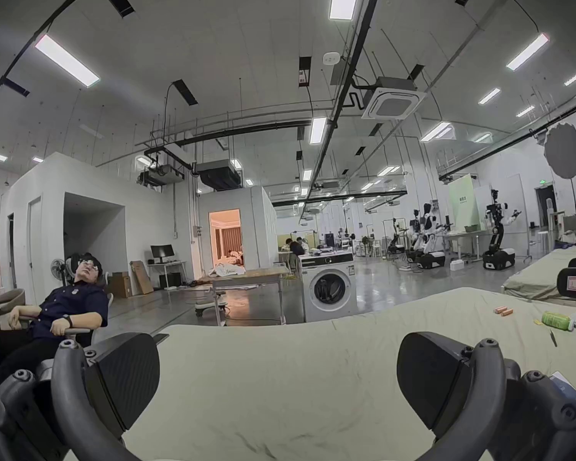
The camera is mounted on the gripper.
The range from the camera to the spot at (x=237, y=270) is 2.43 metres.
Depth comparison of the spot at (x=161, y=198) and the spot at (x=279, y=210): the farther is the spot at (x=279, y=210).
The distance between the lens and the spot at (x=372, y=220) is 8.94 metres.
